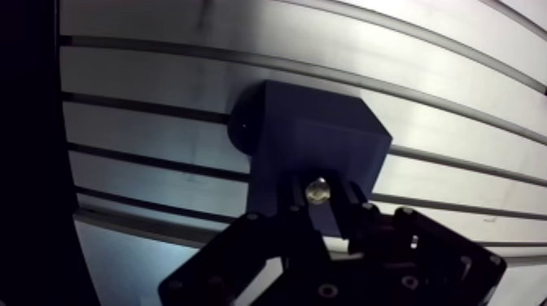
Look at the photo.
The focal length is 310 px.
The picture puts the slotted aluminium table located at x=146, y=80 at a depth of 22.5 centimetres.
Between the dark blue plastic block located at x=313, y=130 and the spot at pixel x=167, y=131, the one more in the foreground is the dark blue plastic block located at x=313, y=130.
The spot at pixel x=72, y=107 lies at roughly 23.5 centimetres from the camera.
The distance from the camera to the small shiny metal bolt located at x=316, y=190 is 17.2 centimetres.
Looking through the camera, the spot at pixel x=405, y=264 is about 8.9 centimetres away.
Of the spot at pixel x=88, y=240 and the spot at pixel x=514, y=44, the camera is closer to the spot at pixel x=514, y=44.
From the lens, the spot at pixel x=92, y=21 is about 20.0 centimetres away.
